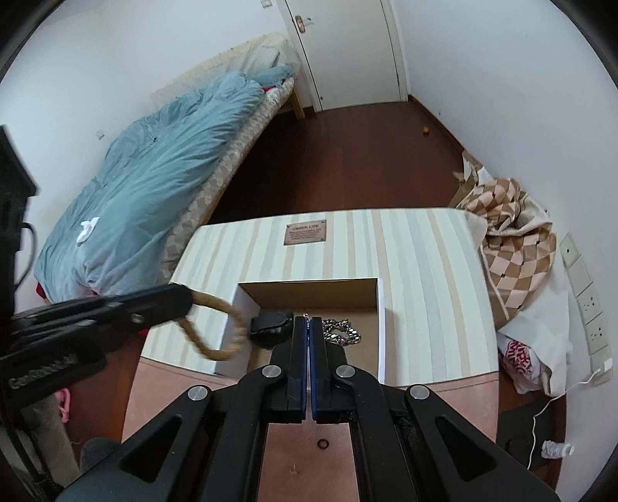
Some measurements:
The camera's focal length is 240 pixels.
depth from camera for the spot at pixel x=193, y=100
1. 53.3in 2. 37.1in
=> 1
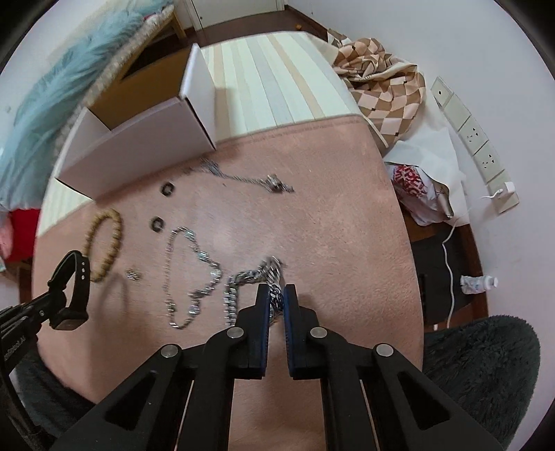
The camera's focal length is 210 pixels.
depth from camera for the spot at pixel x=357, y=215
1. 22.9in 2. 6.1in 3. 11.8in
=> 2
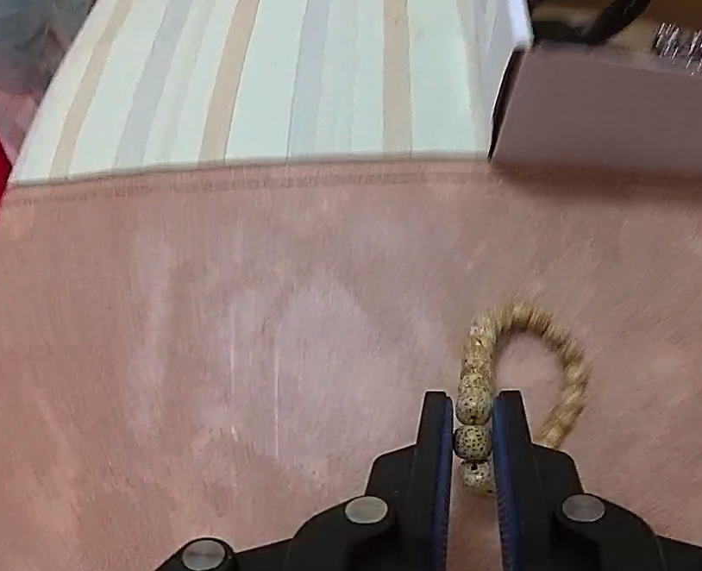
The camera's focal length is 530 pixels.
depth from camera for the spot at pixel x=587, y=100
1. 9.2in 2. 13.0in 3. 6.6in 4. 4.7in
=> 3
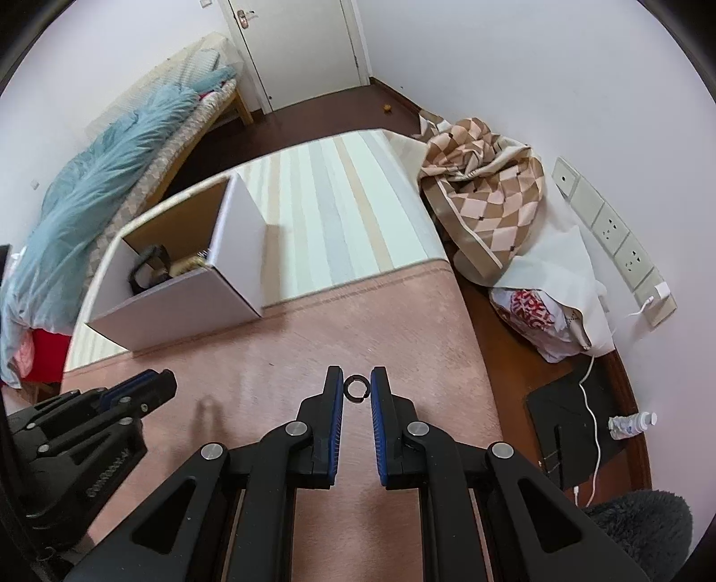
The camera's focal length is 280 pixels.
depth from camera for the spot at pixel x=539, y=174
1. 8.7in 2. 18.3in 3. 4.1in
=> 2
